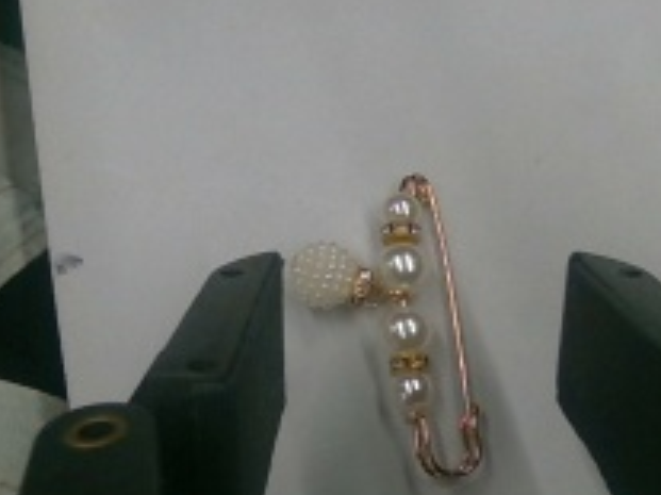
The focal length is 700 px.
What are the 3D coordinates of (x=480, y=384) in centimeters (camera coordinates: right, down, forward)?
(2.8, 2.6, 12.8)

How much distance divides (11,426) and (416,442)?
0.371 ft

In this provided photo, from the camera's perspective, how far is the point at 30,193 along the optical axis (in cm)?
22.1

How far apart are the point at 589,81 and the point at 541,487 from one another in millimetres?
86

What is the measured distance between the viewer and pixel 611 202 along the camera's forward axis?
0.14 m

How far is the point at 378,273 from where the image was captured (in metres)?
0.14

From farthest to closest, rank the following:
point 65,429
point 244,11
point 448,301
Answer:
point 244,11, point 448,301, point 65,429

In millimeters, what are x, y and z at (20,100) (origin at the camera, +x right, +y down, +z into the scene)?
(-115, -54, 262)

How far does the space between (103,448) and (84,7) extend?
13.0cm

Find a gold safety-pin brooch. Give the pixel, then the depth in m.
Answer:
(426, 336), 0.130 m

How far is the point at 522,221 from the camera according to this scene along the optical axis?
0.14 meters

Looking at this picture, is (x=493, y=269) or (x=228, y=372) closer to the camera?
(x=228, y=372)

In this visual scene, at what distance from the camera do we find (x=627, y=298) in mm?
80

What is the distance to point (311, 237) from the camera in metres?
0.14

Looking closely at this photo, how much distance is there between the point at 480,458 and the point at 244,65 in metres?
0.10

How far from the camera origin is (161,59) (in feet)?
0.52

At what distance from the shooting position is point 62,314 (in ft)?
0.45

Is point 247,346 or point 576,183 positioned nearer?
point 247,346
